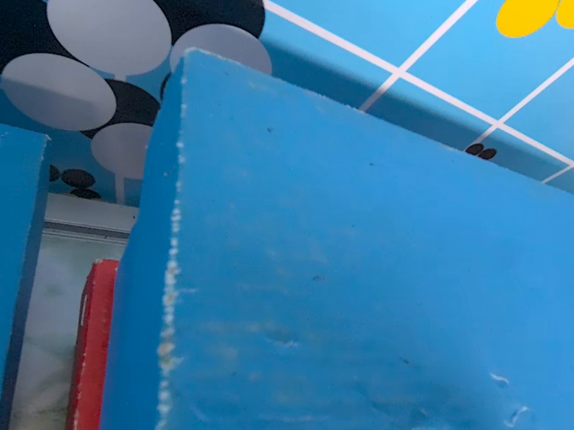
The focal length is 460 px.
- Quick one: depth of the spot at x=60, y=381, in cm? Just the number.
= 27.2
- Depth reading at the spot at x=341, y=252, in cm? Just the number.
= 11.2
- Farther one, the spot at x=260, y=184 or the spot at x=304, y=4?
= spot at x=304, y=4
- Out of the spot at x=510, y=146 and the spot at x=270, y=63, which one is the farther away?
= spot at x=510, y=146
